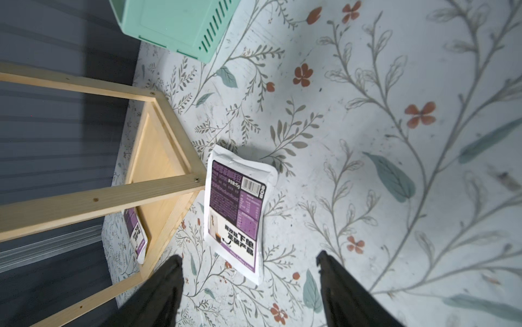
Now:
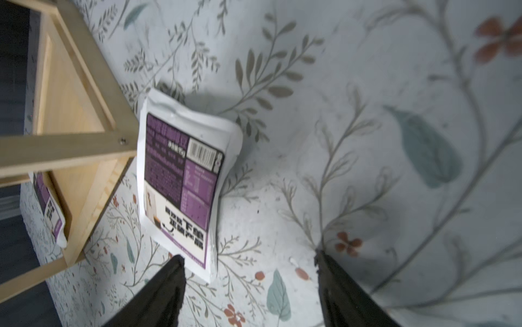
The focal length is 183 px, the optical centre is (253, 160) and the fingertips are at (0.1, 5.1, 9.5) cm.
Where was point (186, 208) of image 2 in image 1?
[241, 224]
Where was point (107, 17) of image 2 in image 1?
[184, 100]
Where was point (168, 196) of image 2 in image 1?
[227, 217]
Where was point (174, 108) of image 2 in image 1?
[231, 157]
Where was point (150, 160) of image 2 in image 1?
[215, 192]
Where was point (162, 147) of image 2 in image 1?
[224, 182]
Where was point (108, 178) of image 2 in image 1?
[185, 206]
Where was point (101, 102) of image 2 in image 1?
[182, 154]
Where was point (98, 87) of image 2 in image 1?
[180, 144]
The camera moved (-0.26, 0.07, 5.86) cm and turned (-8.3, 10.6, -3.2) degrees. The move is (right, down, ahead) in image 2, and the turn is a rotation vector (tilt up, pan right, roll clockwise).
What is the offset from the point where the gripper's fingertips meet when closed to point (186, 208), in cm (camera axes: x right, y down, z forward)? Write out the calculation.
In image 1: (241, 224)
Lens distortion: small
Corrected for the turn = (241, 224) rotated by (8.3, -10.6, 3.2) degrees = (204, 195)
Disparity in x = 204 - 186 = 18 px
Pixels from centre = 204 - 253 = -49 px
Depth = (focal length * move right - pixels from centre * move ahead) / disparity = (183 * (-0.26) - (-49) * 5.86) / 18 = (-47.58 - (-287.14)) / 18 = 239.56 / 18 = 13.3 cm
Right of the camera ~ -4.8 cm
Down from the camera ~ 3.2 cm
Offset = (right, down, depth) - fingertips = (-4.8, 3.2, 13.3) - (0.1, 5.1, 9.5) = (-4.9, -1.9, 3.8) cm
Would closing now pinch that exact spot? no
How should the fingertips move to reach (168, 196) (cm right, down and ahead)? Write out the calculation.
In image 1: (227, 217)
Lens distortion: small
Corrected for the turn = (227, 217) rotated by (8.3, -10.6, 3.2) degrees = (190, 188)
Disparity in x = 190 - 168 = 22 px
Pixels from centre = 190 - 253 = -63 px
Depth = (focal length * move right - pixels from centre * move ahead) / disparity = (183 * (-0.26) - (-63) * 5.86) / 22 = (-47.58 - (-369.18)) / 22 = 321.6 / 22 = 14.6 cm
Right of the camera ~ -6.7 cm
Down from the camera ~ 2.7 cm
Offset = (right, down, depth) - fingertips = (-6.7, 2.7, 14.6) - (0.1, 5.1, 9.5) = (-6.8, -2.4, 5.1) cm
Would closing now pinch that exact spot? no
